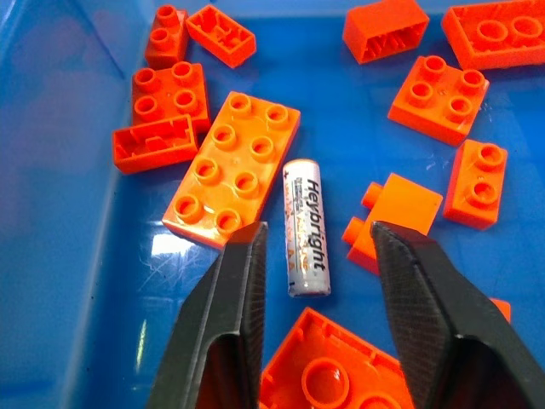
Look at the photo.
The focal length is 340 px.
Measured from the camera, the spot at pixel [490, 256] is 13 centimetres away.
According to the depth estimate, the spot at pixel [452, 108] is 15 centimetres from the camera.
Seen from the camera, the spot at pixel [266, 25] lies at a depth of 19 centimetres.
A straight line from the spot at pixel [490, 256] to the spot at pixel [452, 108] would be 7 centimetres long.
